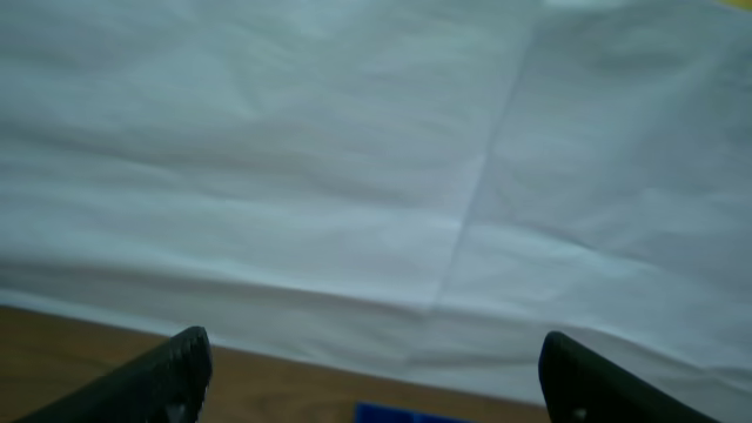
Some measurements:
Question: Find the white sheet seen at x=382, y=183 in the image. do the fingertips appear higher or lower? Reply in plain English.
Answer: The fingertips are lower in the image.

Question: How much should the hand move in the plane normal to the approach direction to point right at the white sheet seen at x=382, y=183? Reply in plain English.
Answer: To line the gripper up with the white sheet seen at x=382, y=183 in its own frame, it should move 0.004 metres left and 0.078 metres down.

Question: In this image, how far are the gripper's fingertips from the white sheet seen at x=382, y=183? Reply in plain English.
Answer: The white sheet sits 0.310 metres from the gripper's fingertips.

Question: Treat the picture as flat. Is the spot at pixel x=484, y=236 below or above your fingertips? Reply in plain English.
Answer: The spot at pixel x=484, y=236 appears above the fingertips in the picture.

